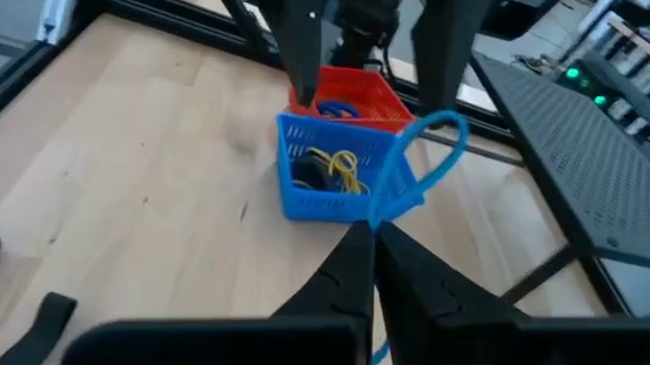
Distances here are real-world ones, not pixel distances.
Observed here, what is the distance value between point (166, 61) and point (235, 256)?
297mm

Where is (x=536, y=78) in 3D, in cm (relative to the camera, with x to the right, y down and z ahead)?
(30.3, -15.0, 52.8)

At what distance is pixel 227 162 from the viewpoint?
1.381 ft

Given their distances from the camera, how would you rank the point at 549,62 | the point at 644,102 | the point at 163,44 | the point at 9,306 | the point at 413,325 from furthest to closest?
the point at 549,62
the point at 644,102
the point at 163,44
the point at 9,306
the point at 413,325

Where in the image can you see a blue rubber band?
(430, 151)

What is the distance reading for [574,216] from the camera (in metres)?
0.308

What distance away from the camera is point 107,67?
453mm

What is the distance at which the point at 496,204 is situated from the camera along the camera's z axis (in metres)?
0.556

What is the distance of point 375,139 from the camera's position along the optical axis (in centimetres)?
46.7

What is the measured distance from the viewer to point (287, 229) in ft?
1.274

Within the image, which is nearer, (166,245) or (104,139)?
(166,245)

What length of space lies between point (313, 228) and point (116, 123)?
23.0cm

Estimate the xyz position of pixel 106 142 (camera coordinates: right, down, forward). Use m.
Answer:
(-0.214, -0.039, 0.382)

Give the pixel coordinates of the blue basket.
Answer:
(333, 176)

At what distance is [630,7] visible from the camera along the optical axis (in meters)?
3.183

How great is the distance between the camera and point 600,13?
342.7 cm

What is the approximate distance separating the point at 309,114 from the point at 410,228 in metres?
0.184

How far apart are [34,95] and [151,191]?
161 mm

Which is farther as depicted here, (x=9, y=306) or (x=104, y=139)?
(x=104, y=139)
